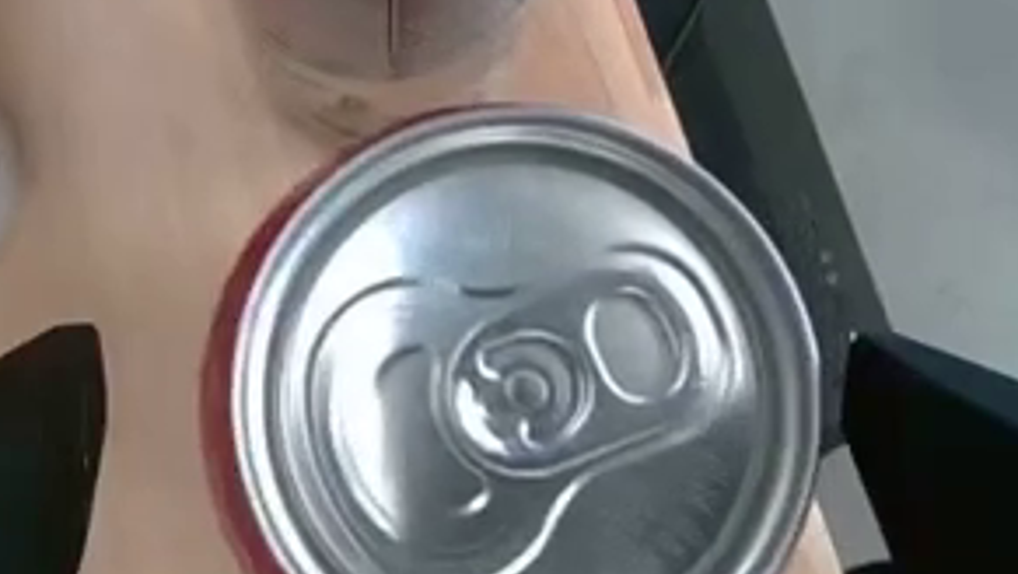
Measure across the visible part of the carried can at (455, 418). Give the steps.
Physical span ~ 5.6 cm
Endpoints: (204, 418), (816, 418)
Apparent span = 816 - 204 = 612 px
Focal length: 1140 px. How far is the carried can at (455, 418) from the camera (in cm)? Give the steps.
Distance from the camera = focal length * physical span / apparent span = 1140 * 5.6 / 612 = 10.4 cm
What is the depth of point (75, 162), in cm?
23.4
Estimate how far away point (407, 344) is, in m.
0.105
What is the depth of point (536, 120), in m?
0.108
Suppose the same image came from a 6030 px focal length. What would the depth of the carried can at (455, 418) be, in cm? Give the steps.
Distance from the camera = focal length * physical span / apparent span = 6030 * 5.6 / 612 = 55.2 cm
